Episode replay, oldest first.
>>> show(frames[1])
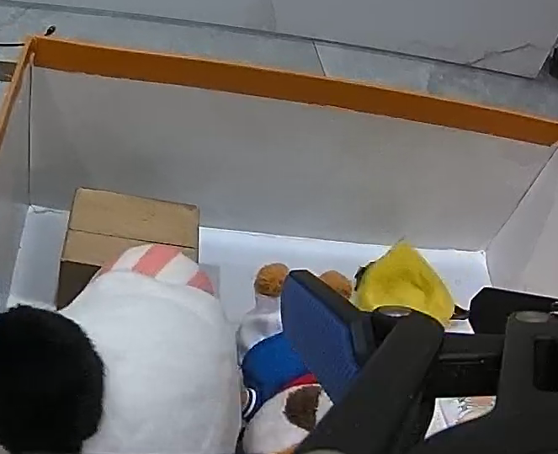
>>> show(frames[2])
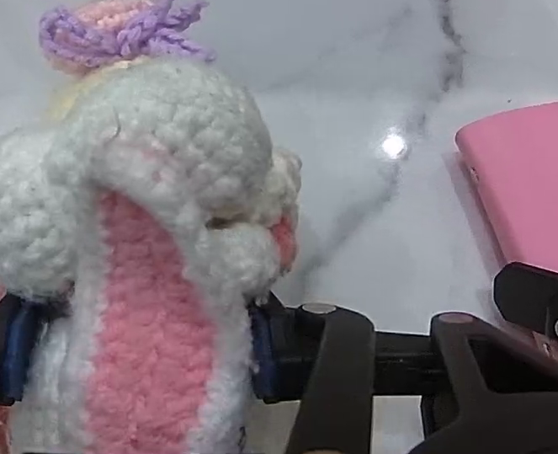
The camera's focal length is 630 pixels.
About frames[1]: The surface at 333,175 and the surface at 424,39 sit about 108 cm from each other.
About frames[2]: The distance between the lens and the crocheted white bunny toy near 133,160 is 9 cm.
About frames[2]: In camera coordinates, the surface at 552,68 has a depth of 26 cm.
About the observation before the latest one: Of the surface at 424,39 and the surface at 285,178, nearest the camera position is the surface at 285,178.
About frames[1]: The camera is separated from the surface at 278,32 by 121 cm.
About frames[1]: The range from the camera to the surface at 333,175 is 31 cm.
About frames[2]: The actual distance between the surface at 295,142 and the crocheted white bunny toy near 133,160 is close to 11 cm.
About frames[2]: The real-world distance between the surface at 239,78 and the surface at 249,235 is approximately 11 cm.
